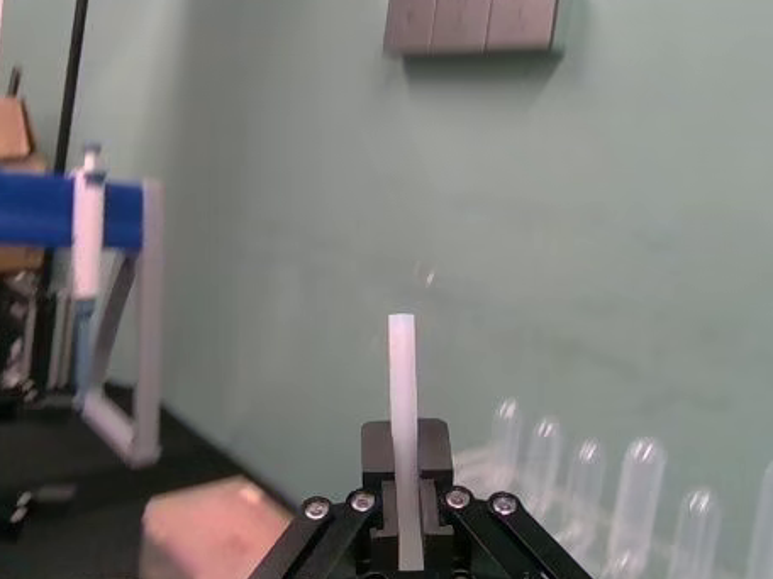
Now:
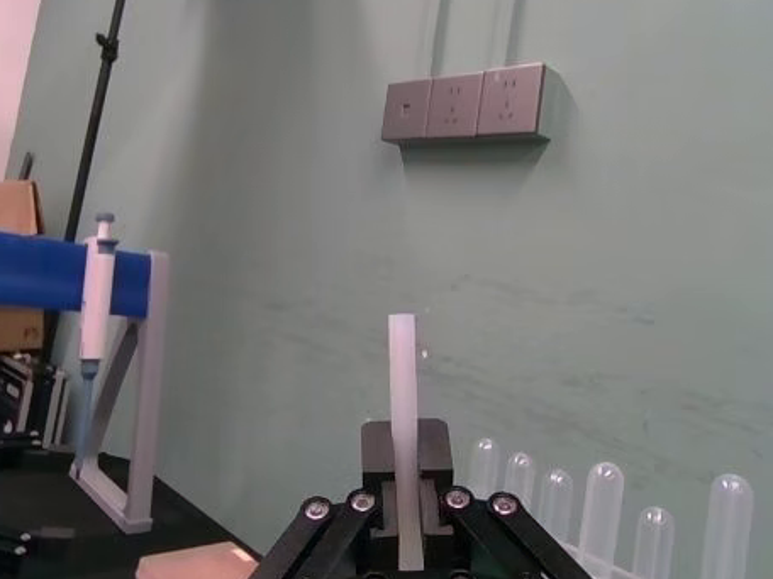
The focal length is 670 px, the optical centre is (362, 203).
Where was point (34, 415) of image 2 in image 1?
[40, 339]
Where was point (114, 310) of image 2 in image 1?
[107, 244]
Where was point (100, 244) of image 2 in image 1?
[88, 178]
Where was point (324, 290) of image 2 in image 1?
[326, 211]
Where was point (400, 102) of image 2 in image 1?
[403, 12]
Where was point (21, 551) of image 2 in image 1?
[18, 516]
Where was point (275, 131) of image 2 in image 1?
[269, 43]
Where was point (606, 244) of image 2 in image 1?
[622, 166]
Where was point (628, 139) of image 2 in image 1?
[650, 53]
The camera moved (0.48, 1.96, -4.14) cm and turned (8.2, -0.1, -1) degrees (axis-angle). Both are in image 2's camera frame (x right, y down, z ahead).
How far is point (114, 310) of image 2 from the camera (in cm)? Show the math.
In image 1: (107, 244)
Lens distortion: small
Corrected for the turn = (107, 244) rotated by (-8.2, 0.1, 1) degrees = (102, 337)
Parallax in y = 337 - 310 = 27 px
Pixels from centre = 337 - 203 = 134 px
Depth = (focal length × move down - pixels from centre × move ahead) / parallax = (670 × 1.96 - 134 × (-4.14)) / 27 = (1313.2 - (-554.76)) / 27 = 1867.96 / 27 = 69.2 cm
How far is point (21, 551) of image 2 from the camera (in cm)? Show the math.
In image 1: (18, 516)
Lens distortion: small
Corrected for the turn = (18, 516) rotated by (-8.2, 0.1, 1) degrees = (-16, 635)
Parallax in y = 635 - 551 = 84 px
Pixels from centre = 635 - 203 = 432 px
Depth = (focal length × move down - pixels from centre × move ahead) / parallax = (670 × 1.96 - 432 × (-4.14)) / 84 = (1313.2 - (-1788.48)) / 84 = 3101.68 / 84 = 36.9 cm
